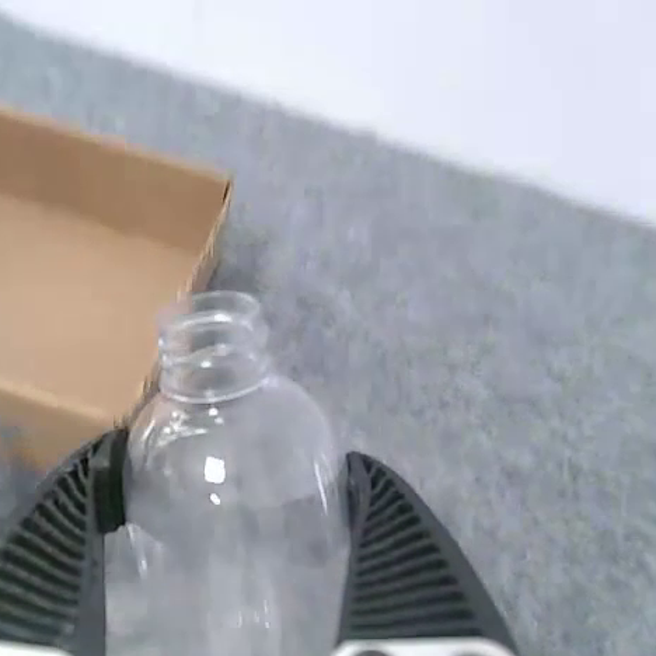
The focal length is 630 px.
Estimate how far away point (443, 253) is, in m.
0.383
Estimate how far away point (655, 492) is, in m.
0.292
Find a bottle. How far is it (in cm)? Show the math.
Position in the image: (234, 512)
Opposite edges: (126, 482), (339, 482)
Apparent size = 339 - 126 = 213 px
Actual size ~ 4.1 cm
Depth = focal length * actual size / apparent size = 630 * 4.1 / 213 = 12.1 cm
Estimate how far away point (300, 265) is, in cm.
35.5
